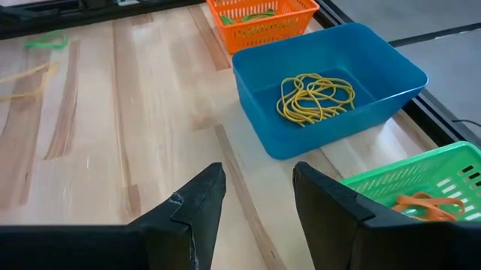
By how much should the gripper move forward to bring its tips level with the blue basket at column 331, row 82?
approximately 24.0 cm
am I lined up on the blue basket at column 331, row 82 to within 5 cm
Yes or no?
no
